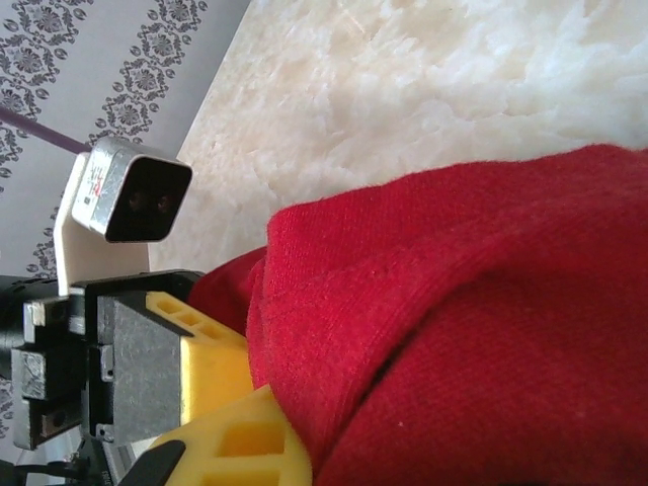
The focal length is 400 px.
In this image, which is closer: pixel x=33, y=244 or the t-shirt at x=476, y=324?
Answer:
t-shirt at x=476, y=324
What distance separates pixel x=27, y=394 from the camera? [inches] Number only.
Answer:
6.1
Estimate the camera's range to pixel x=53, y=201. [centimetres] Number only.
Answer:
57.4
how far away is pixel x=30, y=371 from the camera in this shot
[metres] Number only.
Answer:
0.155
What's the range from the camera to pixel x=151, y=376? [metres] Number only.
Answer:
0.149
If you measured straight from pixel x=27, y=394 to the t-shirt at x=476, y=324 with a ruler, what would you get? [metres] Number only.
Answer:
0.177
